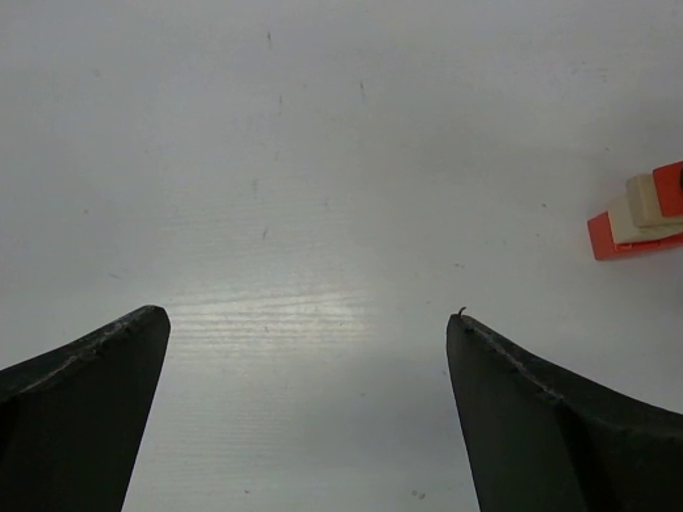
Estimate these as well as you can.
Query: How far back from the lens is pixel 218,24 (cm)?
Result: 41.5 centimeters
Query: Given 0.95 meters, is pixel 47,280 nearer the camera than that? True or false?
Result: true
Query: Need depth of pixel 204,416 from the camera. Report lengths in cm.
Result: 35.9 centimeters
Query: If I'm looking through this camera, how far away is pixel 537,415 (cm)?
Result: 8.6 centimeters
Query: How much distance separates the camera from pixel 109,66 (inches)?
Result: 16.2 inches
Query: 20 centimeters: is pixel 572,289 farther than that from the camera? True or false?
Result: true
